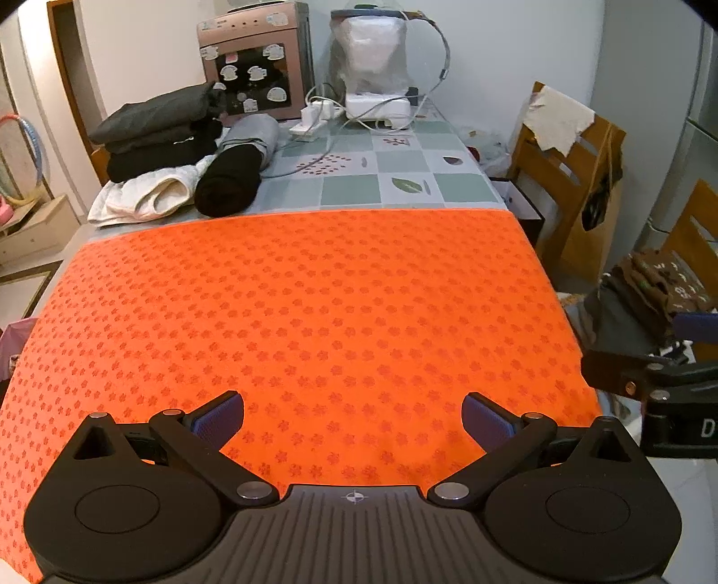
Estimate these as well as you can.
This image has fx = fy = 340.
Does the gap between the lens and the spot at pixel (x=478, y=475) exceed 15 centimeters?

no

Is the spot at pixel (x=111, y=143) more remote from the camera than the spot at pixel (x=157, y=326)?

yes

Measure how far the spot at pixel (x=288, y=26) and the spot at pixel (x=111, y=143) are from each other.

50.8 centimeters

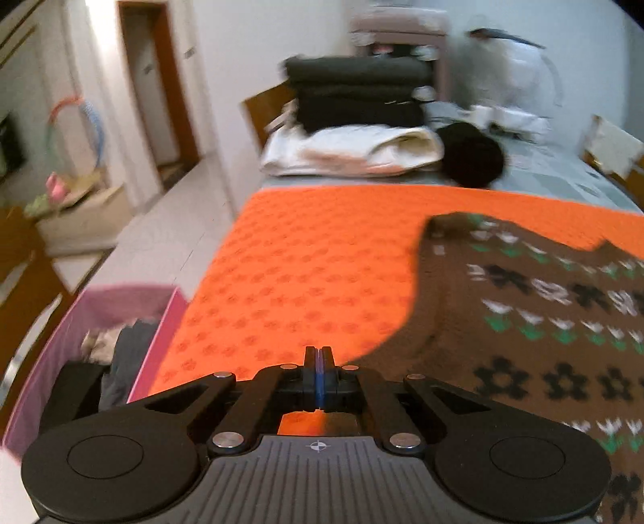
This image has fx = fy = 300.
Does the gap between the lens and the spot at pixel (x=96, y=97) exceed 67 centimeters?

yes

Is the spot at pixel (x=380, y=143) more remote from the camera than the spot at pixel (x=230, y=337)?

yes

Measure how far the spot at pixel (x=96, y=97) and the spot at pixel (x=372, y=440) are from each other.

273.9 centimeters

